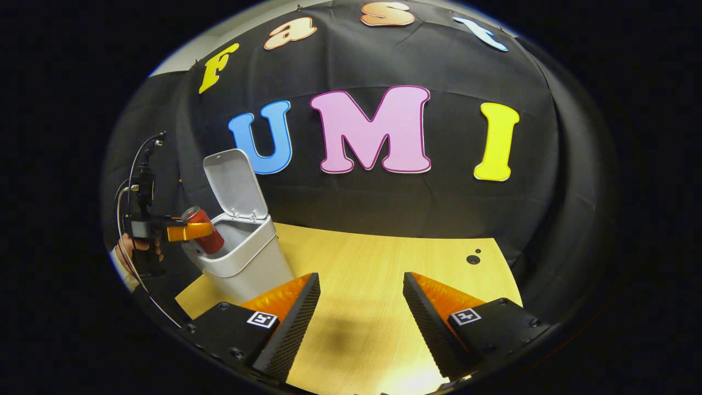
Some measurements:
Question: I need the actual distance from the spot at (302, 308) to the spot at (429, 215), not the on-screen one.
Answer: About 65.5 cm.

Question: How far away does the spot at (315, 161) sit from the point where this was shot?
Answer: About 62.8 cm.

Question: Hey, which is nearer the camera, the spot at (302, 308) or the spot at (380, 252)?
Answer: The spot at (302, 308).

